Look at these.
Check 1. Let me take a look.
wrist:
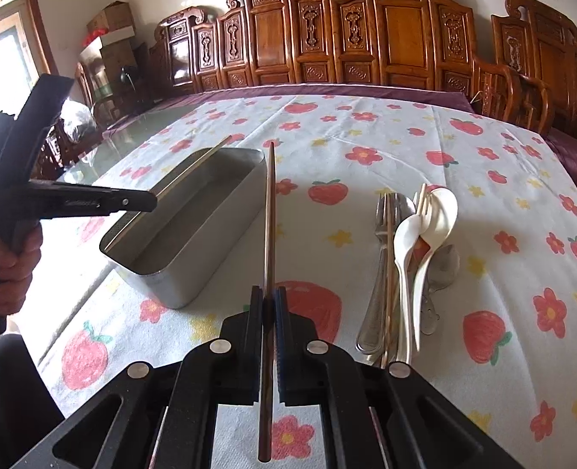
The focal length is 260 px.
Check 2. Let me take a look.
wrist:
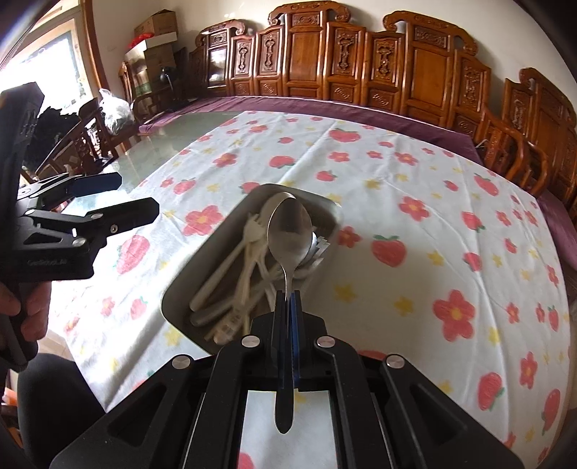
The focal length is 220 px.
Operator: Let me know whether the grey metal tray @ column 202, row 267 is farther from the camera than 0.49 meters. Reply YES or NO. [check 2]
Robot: NO
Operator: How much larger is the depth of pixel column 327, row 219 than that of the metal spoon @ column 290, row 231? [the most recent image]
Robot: approximately 0.132 meters
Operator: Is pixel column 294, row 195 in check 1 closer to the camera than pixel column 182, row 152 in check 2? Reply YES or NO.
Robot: YES
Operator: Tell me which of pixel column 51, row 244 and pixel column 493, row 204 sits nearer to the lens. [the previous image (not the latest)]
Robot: pixel column 493, row 204
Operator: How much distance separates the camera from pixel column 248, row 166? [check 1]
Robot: approximately 0.338 meters
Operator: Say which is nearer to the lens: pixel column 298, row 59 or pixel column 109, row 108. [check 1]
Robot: pixel column 298, row 59
